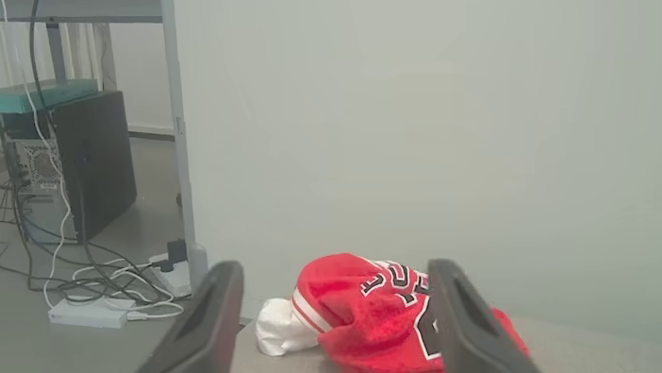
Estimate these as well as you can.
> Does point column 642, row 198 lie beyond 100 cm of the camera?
Nope.
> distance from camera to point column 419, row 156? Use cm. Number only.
78.0
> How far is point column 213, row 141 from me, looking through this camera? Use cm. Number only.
89.6
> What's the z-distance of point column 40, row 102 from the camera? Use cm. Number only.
118.4
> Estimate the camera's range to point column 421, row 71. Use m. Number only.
0.739
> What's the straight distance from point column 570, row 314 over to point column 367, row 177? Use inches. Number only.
16.4
